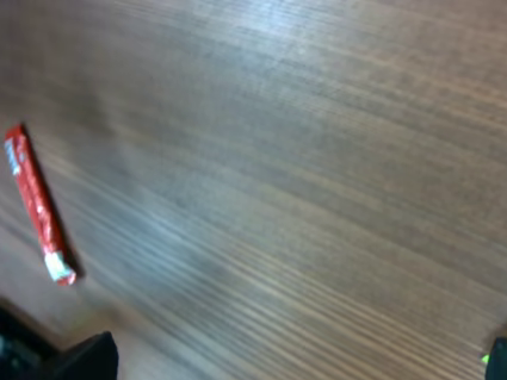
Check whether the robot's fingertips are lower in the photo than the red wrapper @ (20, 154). yes
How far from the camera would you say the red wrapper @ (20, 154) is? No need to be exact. ~14 inches
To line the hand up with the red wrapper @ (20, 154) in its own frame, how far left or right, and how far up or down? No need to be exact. left by 10 inches, then down by 1 inch
